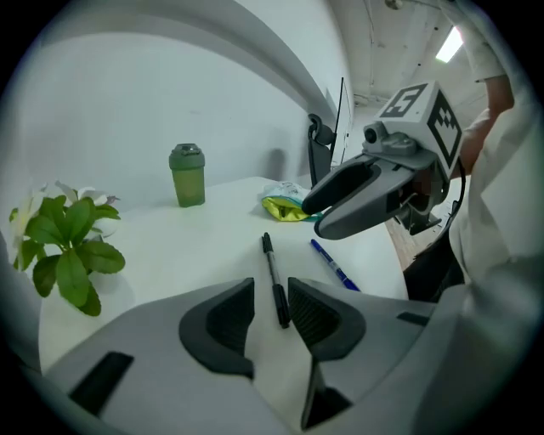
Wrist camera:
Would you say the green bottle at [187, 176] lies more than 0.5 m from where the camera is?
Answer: No.
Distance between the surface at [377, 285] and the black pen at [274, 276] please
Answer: Approximately 0.163 m.
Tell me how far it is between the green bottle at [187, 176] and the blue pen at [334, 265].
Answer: ~0.341 m
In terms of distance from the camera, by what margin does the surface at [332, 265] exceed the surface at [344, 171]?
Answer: My estimate is 0.038 m.
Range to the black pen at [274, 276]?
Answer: 0.151 m.
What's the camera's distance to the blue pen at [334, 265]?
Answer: Estimated at 0.173 m.
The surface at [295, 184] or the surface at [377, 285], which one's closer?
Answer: That would be the surface at [377, 285].
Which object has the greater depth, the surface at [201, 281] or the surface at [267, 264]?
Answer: That would be the surface at [267, 264].
